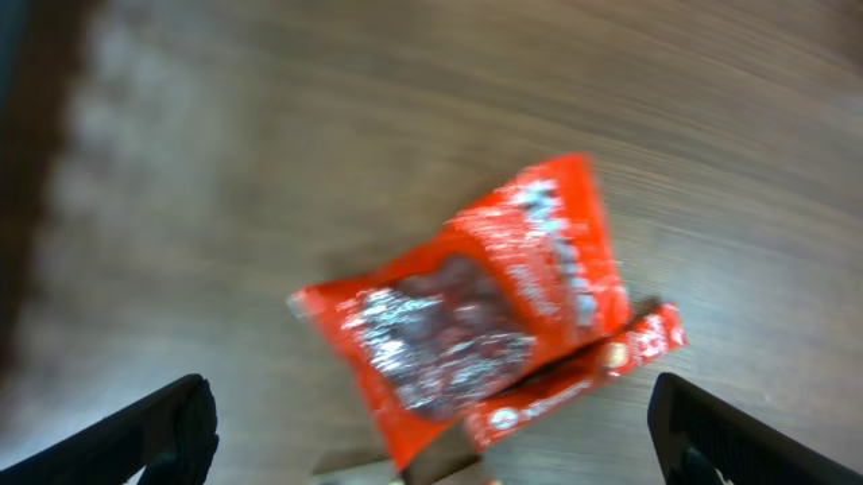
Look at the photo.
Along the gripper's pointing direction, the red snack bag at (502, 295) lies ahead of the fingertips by 11.9 centimetres.
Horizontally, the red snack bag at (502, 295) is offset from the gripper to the right.
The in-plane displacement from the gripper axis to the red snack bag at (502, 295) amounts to 3.6 centimetres to the right and 5.1 centimetres down.
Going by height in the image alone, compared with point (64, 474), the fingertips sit higher.
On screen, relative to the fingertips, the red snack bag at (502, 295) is higher.
